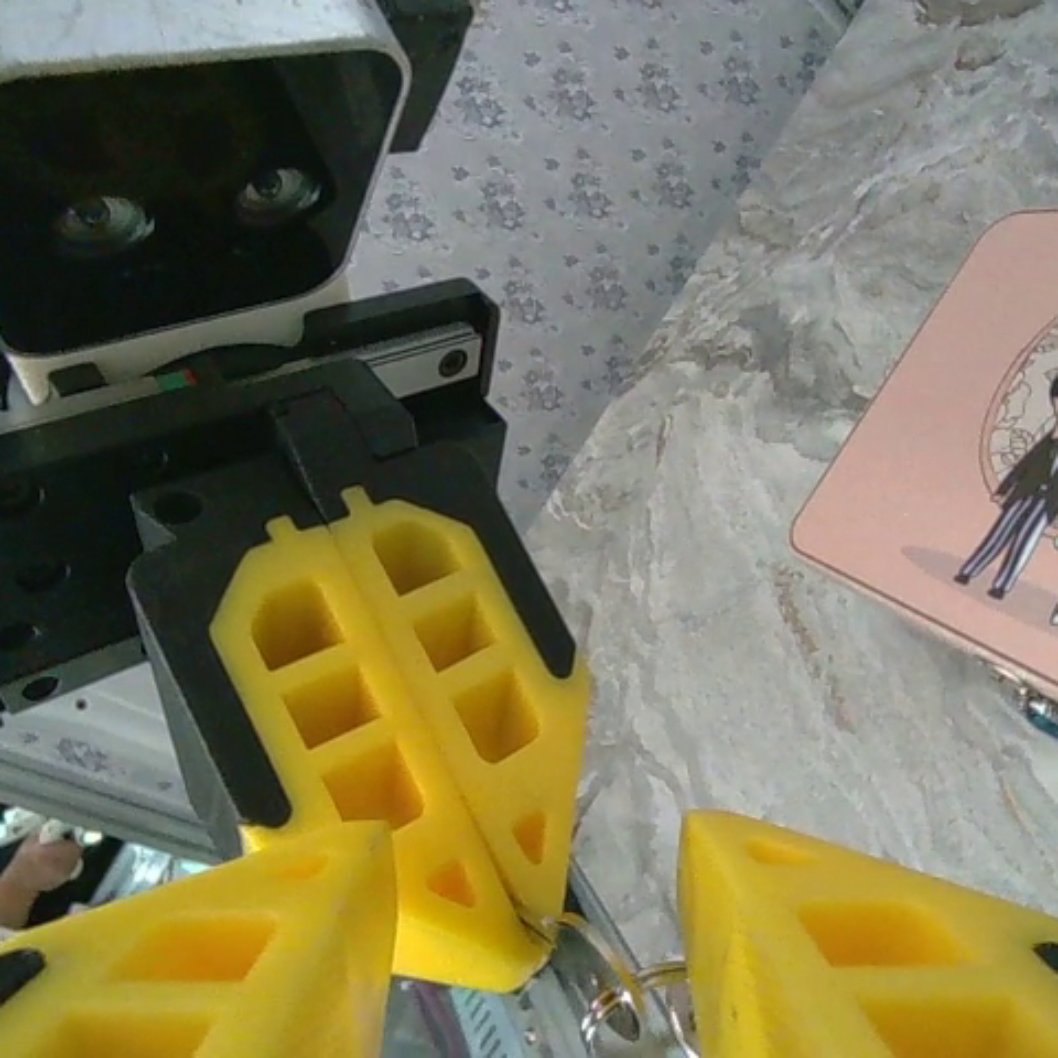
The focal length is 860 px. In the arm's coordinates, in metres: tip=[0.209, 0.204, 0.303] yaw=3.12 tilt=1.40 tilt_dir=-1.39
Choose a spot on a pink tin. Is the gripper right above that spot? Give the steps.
Pink tin: pixel (1052, 441)
Where the gripper would land: right of the image
Gap right in the image ≈ 0.055 m, ignoring height (the point only appears left of the landing spot because of the viewpoint)
Gap up in the image ≈ 0.201 m
Image right, in the arm's axes = (cos(yaw), sin(yaw)) = (cos(3.12), sin(3.12)) = (-1.000, 0.022)
Image up, in the arm's axes = (-sin(yaw), cos(yaw)) = (-0.022, -1.000)
Move = gap right × image right + gap up × image up = 0.055 × (-1.000, 0.022) + 0.201 × (-0.022, -1.000) = (-0.059, -0.200) m
Target = tip + move = (0.209, 0.204) + (-0.059, -0.200) = (0.150, 0.004) m
Length of the move = √((-0.059)² + (-0.200)²) = 0.209 m
Lined up (within 0.02 m)? 0.209 ≥ 0.02, so no
